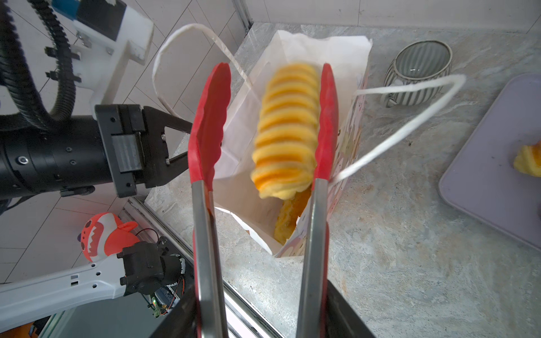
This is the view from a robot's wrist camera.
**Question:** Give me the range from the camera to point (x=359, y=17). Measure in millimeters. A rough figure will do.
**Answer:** 518

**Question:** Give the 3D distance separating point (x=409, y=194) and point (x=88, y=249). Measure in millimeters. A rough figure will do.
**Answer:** 768

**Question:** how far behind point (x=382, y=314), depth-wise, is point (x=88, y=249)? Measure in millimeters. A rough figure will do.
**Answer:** 188

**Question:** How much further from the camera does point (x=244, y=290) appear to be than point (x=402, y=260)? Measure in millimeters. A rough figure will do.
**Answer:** 84

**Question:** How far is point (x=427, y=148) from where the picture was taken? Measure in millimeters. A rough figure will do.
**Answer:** 367

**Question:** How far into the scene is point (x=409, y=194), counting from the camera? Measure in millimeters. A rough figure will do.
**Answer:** 355

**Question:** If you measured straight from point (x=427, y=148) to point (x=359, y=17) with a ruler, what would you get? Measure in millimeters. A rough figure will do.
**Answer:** 393

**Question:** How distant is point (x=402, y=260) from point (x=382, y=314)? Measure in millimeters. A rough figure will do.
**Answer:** 91

